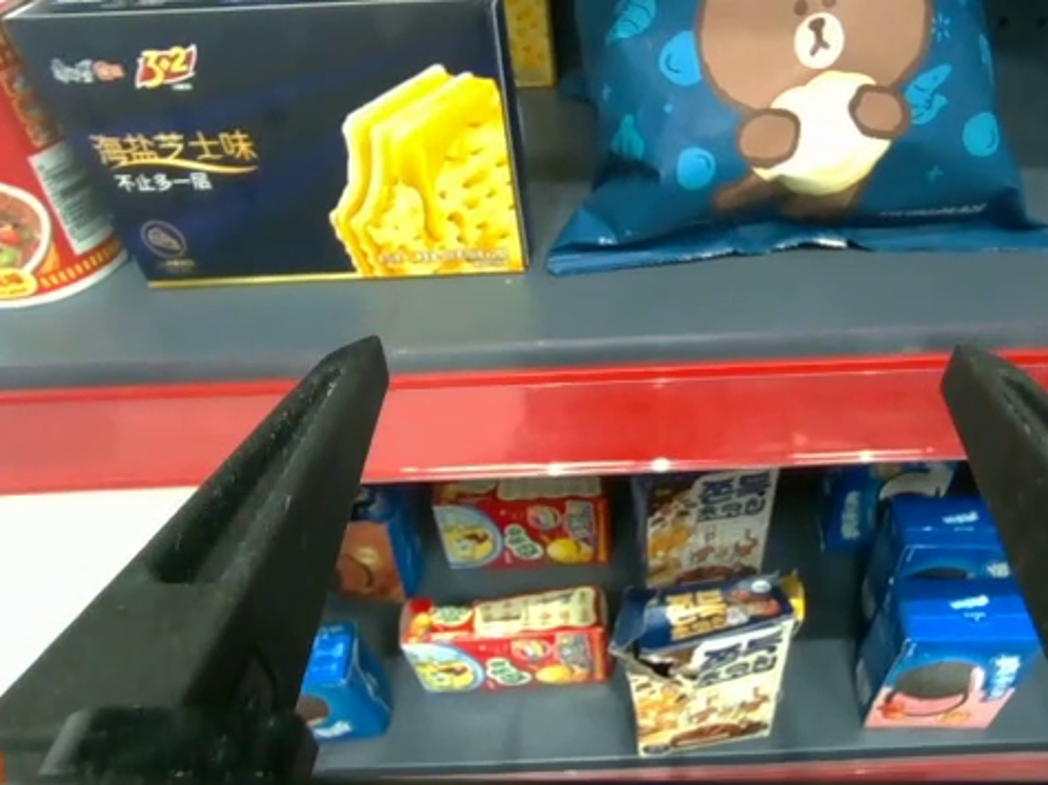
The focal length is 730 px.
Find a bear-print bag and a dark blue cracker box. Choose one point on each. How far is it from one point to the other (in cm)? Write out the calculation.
Bear-print bag: at (797, 113), depth ≈ 26.6 cm
Dark blue cracker box: at (266, 133), depth ≈ 26.1 cm
Difference in the image plane ≈ 19.2 cm
Depth difference = 26.6 - 26.1 = 0.5 cm
Straight-line distance = √(difference in the image plane² + depth difference²) = √(19.2² + 0.5²) = 19.2 cm
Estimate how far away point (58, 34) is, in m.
0.240
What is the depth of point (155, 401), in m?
0.266
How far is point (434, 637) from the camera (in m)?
0.550
